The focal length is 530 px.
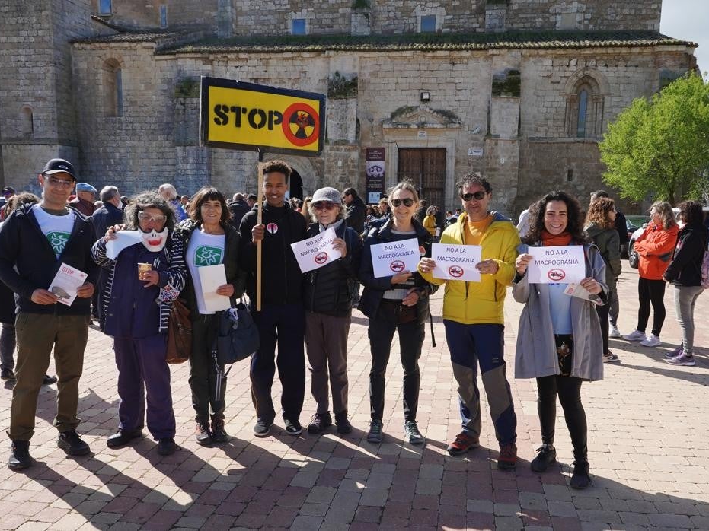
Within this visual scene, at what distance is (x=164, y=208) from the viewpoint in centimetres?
399

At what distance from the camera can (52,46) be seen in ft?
77.2

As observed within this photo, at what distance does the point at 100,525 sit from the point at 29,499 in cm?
64

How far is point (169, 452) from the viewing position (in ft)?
13.3

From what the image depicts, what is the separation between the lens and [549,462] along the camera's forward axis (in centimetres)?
375

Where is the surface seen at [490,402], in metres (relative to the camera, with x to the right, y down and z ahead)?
(0.99, 1.00, 3.83)

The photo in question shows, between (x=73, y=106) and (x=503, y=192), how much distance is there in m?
19.8

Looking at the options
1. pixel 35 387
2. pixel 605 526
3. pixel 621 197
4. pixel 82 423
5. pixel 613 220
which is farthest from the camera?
pixel 621 197

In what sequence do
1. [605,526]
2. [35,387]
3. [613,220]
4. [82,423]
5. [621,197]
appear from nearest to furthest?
[605,526], [35,387], [82,423], [613,220], [621,197]

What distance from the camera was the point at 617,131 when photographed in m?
19.1

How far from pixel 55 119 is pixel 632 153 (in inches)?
934

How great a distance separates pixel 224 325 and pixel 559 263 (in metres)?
2.47

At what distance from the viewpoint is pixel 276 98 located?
4.66 meters

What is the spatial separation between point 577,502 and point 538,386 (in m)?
0.76

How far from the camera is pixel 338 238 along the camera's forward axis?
4071mm

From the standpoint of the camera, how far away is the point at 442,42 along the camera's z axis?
2187 centimetres

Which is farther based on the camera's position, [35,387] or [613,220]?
[613,220]

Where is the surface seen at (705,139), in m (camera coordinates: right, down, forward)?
(11.95, -4.29, 17.49)

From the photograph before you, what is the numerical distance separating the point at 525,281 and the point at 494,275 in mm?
243

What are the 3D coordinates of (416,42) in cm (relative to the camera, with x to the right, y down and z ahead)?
(260, -932, 2214)

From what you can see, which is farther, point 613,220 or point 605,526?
point 613,220

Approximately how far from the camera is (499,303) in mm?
3772

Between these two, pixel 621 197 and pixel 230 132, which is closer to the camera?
pixel 230 132
